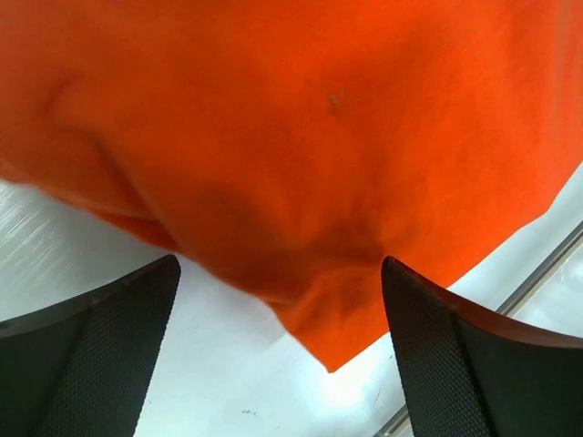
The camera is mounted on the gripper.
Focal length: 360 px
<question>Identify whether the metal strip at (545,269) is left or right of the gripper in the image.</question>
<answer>right</answer>
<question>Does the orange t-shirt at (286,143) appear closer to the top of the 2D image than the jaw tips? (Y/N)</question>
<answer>Y</answer>
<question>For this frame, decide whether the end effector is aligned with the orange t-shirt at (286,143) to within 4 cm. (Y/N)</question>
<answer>N</answer>
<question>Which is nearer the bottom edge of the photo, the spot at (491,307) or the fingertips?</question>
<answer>the spot at (491,307)</answer>
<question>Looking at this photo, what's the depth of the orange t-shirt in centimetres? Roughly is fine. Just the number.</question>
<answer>12</answer>
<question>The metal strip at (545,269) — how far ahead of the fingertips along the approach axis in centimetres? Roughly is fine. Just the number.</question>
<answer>10</answer>
